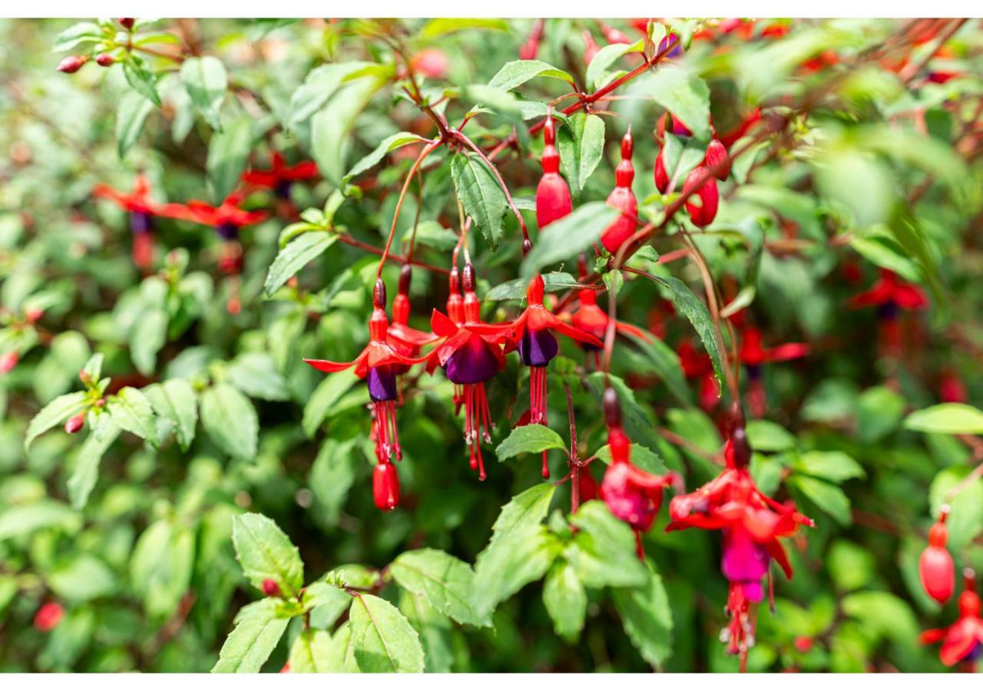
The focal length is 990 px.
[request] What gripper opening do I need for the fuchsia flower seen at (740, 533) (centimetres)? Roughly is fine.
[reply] 3 cm
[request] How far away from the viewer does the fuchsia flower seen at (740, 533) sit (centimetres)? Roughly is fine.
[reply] 23 cm
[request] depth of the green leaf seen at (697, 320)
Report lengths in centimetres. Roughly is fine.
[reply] 26 cm
